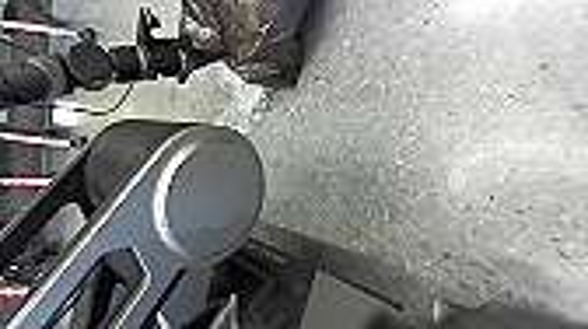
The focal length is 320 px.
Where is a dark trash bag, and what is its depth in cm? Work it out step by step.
Pixel: (246, 29)
Endpoints: (190, 43), (299, 43)
Span in pixels = 299 - 190 = 109 px
True span ≈ 19.0 cm
Depth = focal length * true span / span in pixels = 320 * 19.0 / 109 = 55.8 cm
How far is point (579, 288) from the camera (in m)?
0.327
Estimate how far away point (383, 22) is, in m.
0.486
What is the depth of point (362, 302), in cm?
30.9
